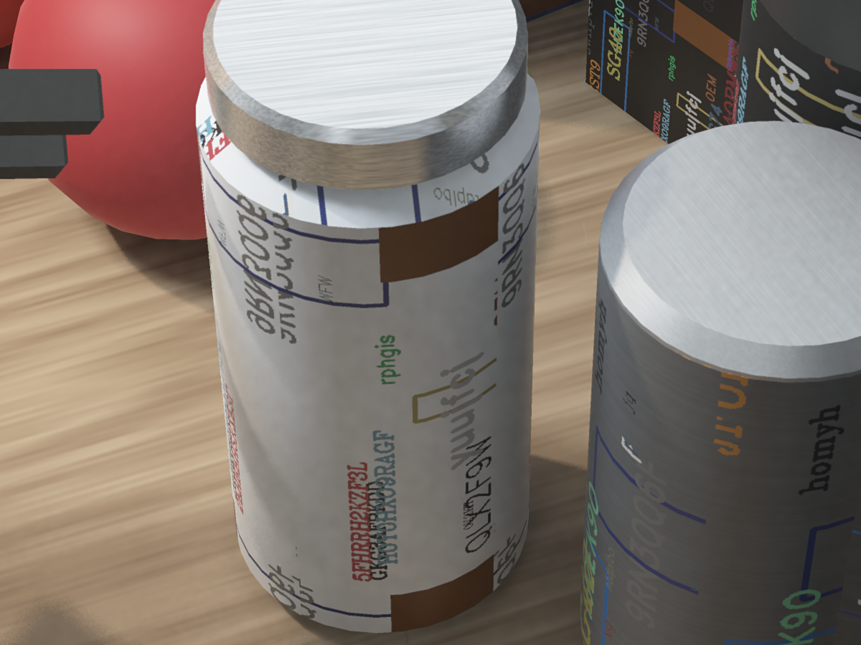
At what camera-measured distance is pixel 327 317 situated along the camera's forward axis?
49.9 cm

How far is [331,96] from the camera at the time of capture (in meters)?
0.47

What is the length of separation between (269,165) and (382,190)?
0.81 inches

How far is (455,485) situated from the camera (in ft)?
1.77

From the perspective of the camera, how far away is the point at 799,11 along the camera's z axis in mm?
511

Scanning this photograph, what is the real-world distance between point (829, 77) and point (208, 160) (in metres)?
0.12

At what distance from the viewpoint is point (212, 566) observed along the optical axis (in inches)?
23.18

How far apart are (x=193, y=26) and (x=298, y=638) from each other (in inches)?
5.52

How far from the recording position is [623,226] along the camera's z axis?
1.598ft

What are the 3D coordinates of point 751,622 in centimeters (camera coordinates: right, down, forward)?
(6.2, 5.8, 51.8)

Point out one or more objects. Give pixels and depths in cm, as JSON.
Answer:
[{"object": "jar", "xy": [374, 297], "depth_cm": 49.3}]

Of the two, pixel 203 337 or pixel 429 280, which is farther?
pixel 203 337

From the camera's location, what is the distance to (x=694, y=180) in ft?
1.62

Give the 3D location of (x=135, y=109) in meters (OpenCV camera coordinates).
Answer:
(-0.067, -0.048, 0.606)

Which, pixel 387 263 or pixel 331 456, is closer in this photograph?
pixel 387 263

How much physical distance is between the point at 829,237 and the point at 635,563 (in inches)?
3.14

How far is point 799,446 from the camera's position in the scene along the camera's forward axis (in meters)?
0.48

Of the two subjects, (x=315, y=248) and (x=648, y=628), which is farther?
(x=648, y=628)
